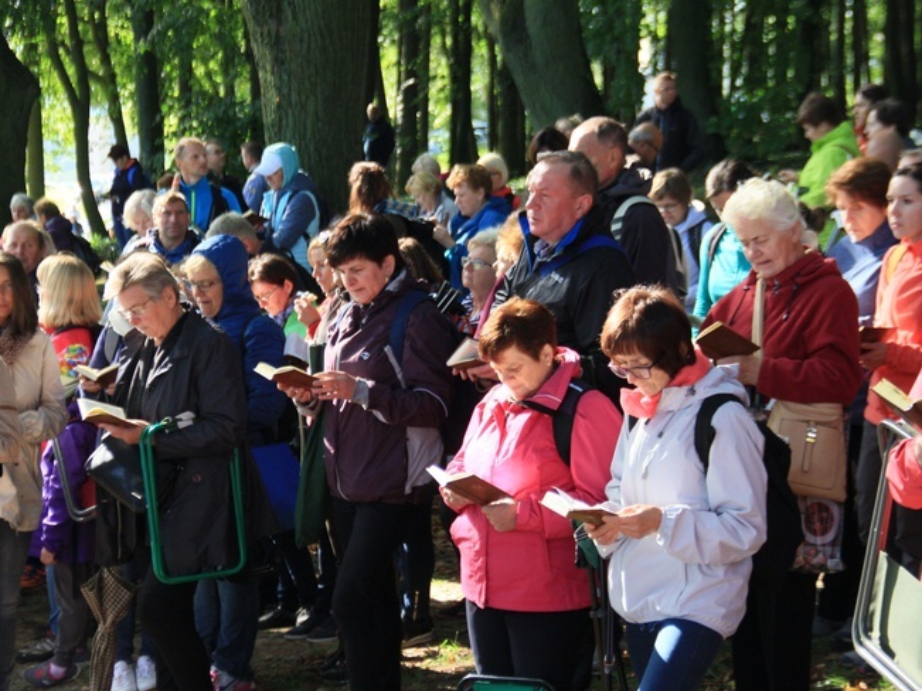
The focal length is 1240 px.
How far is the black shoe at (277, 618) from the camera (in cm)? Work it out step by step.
Edge pixels: (258, 620), (295, 616)
Real size across the line of sight ≈ 21.6 cm
Size in the image = √((295 − 258)² + (620 − 616)²) = 37 px
Depth = focal length × real size ÷ size in the image = 1240 × 21.6 ÷ 37 = 723.9 cm
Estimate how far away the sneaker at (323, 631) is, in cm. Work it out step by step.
Edge pixels: (307, 641), (335, 620)
Real size across the line of sight ≈ 19.0 cm
Size in the image = √((335 − 307)² + (641 − 620)²) = 35 px
Depth = focal length × real size ÷ size in the image = 1240 × 19.0 ÷ 35 = 673.1 cm
